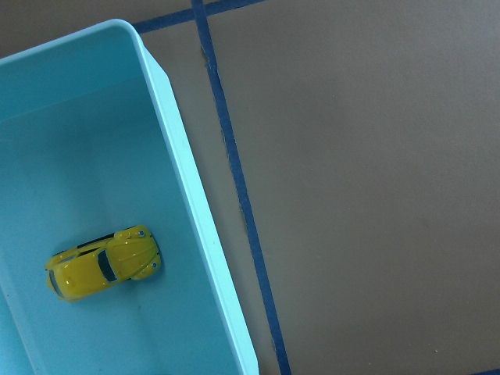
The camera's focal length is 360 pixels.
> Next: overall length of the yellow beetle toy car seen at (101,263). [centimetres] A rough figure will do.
The real-world length of the yellow beetle toy car seen at (101,263) comes to approximately 10 cm.
